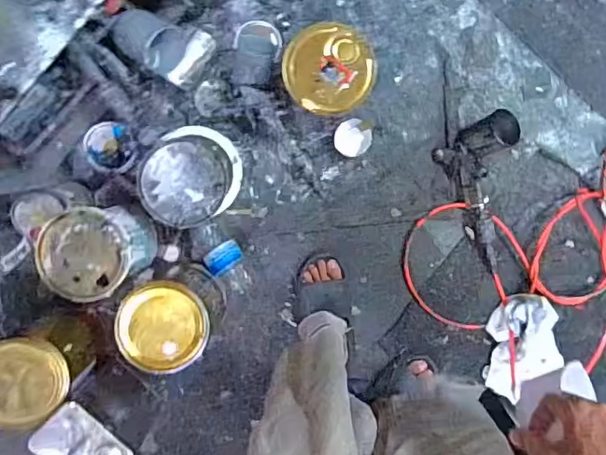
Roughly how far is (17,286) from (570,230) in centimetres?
120.0

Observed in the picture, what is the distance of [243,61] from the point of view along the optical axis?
3.405 ft

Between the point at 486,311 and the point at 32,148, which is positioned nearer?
the point at 32,148

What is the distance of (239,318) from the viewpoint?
3.869 feet

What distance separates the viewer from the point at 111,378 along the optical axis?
3.916ft

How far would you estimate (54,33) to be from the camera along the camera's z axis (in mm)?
604

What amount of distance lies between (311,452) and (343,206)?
618 millimetres

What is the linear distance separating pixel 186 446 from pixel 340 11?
991 millimetres

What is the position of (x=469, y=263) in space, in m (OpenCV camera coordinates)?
(0.372, 0.077, 1.171)

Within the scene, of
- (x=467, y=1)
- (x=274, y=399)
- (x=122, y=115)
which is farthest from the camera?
(x=467, y=1)

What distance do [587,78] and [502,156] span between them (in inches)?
10.03

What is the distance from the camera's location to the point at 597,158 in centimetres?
111.5

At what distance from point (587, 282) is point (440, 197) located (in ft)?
1.29

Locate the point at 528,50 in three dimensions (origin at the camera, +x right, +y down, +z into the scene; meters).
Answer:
(0.494, -0.386, 1.095)

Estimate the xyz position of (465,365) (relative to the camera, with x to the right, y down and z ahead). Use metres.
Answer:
(0.365, 0.304, 1.192)

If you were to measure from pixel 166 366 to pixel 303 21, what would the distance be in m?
0.73

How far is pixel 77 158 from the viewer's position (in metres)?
1.12

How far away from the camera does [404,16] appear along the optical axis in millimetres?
1098

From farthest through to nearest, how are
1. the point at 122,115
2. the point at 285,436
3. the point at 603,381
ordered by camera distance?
1. the point at 603,381
2. the point at 122,115
3. the point at 285,436

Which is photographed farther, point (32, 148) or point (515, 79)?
point (515, 79)

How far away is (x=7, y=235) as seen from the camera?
1150 millimetres

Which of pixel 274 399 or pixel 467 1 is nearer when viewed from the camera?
pixel 274 399

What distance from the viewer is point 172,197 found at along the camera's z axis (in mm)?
968
